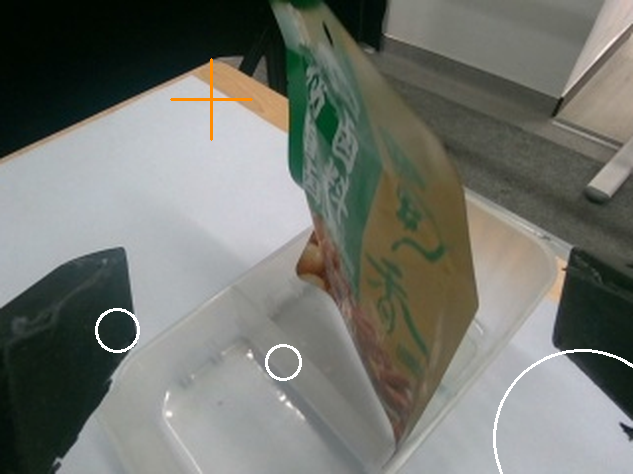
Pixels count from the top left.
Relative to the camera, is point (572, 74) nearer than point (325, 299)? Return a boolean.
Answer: false
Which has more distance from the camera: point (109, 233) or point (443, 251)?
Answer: point (109, 233)
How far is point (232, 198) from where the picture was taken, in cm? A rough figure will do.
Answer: 40cm
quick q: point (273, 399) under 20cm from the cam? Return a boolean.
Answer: false
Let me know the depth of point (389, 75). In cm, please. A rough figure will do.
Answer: 173cm
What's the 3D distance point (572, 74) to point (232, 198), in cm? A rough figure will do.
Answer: 149cm
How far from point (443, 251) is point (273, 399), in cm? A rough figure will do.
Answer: 20cm
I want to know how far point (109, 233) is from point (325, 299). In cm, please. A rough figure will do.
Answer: 20cm
